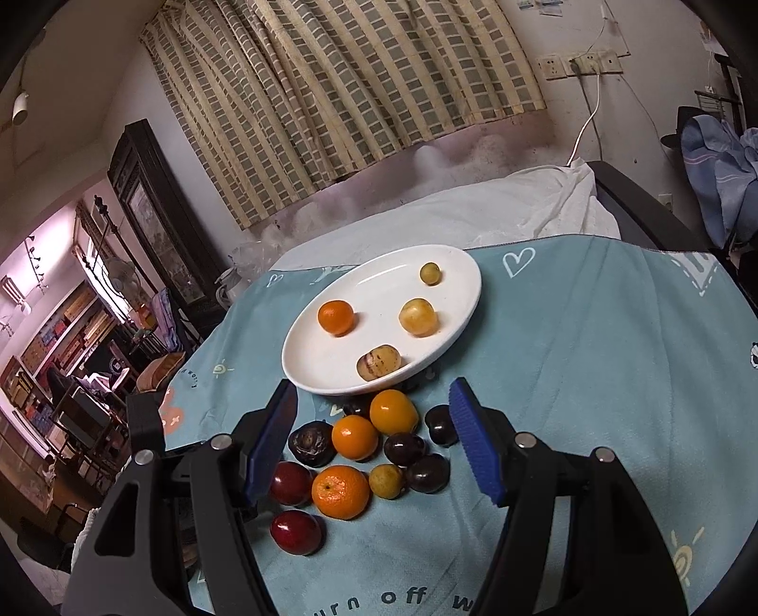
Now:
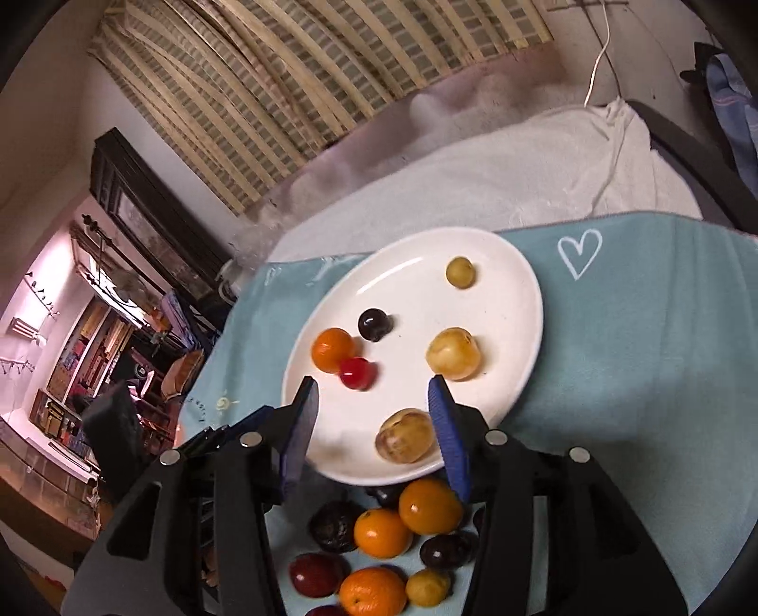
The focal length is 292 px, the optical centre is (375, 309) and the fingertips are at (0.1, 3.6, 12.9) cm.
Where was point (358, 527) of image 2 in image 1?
[335, 429]
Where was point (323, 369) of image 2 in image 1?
[326, 328]
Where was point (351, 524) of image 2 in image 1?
[328, 433]
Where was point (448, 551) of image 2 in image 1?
[408, 441]
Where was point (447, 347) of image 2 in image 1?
[413, 307]
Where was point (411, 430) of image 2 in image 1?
[384, 351]
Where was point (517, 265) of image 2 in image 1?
[471, 268]
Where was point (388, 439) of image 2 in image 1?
[367, 358]
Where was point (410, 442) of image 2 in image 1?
[383, 358]
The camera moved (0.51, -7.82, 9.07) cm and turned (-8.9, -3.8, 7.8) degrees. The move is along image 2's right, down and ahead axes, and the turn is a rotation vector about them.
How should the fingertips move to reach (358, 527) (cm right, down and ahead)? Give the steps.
Match in image 1: (335, 429)
Lens distortion: too large to triangulate
Estimated depth ≈ 15.2 cm
Right of the camera ≈ -1.1 cm
Down from the camera ≈ 14.3 cm
Offset = (right, down, depth) - fingertips = (-1.1, 14.3, 15.2) - (0.1, 3.6, 12.9) = (-1.2, 10.7, 2.3) cm
Is that point where the fingertips would close? no
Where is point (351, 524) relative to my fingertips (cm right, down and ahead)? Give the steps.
Match in image 1: (328, 433)
Lens distortion: too large to triangulate
Estimated depth ≈ 16.8 cm
Right of the camera ≈ -1.7 cm
Down from the camera ≈ 15.4 cm
Offset = (right, down, depth) - fingertips = (-1.7, 15.4, 16.8) - (0.1, 3.6, 12.9) = (-1.8, 11.8, 3.9) cm
Is that point where the fingertips would close? no
